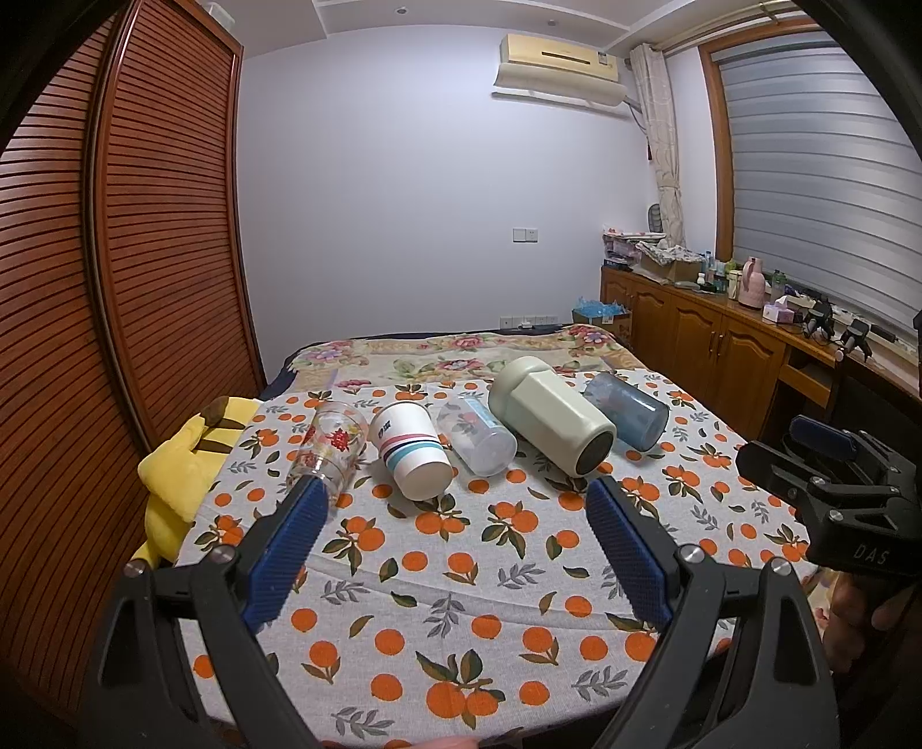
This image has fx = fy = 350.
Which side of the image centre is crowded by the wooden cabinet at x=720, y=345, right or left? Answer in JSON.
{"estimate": "right"}

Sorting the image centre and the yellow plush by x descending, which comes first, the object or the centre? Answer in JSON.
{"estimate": "the centre"}

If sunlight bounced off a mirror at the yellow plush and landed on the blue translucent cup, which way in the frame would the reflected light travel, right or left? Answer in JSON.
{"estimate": "right"}

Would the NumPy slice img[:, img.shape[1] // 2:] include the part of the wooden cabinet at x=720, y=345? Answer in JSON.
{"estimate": "yes"}

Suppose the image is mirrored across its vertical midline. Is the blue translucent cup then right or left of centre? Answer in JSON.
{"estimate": "left"}

